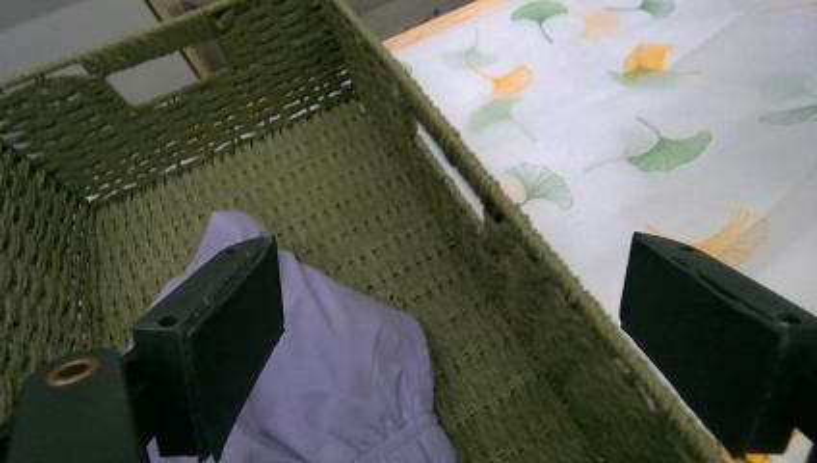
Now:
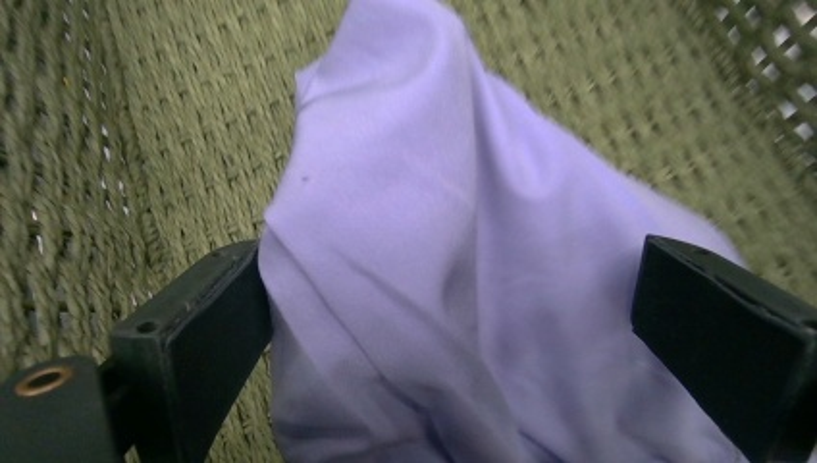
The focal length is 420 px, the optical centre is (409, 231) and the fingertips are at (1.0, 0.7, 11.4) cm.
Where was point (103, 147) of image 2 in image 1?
[76, 313]
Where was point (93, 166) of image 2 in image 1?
[68, 325]
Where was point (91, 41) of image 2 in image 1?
[82, 250]
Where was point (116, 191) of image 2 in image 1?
[80, 339]
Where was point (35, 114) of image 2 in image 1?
[40, 297]
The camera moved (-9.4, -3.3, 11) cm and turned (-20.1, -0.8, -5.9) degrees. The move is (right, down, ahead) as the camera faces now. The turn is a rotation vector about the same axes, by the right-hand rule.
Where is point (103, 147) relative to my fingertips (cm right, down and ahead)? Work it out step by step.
Same point in image 1: (76, 313)
Lens distortion: small, but the point shifts too little to triangulate reliably
Depth ≈ 17.3 cm
Right of the camera ≈ -12.8 cm
Down from the camera ≈ -3.5 cm
Offset = (right, down, depth) - fingertips = (-12.8, -3.5, 17.3) - (1.0, 0.7, 11.4) = (-13.8, -4.2, 5.9) cm
Between the fingers? no
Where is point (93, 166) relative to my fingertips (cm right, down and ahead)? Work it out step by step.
Same point in image 1: (68, 325)
Lens distortion: small
With the camera's turn undone = (68, 325) rotated by (20.1, 0.8, 5.9) degrees = (78, 141)
Shift in y = 141 - 166 = -25 px
Pixels from centre = 141 - 231 = -90 px
Depth = (focal length · move down - pixels from centre · move ahead) / shift = (420 · (-3.3) - (-90) · 11) / (-25) = (-1386 - (-990)) / (-25) = -396 / (-25) = 15.8 cm
Right of the camera ≈ -12.0 cm
Down from the camera ≈ -2.5 cm
Offset = (right, down, depth) - fingertips = (-12.0, -2.5, 15.8) - (1.0, 0.7, 11.4) = (-13.0, -3.2, 4.4) cm
Between the fingers? no
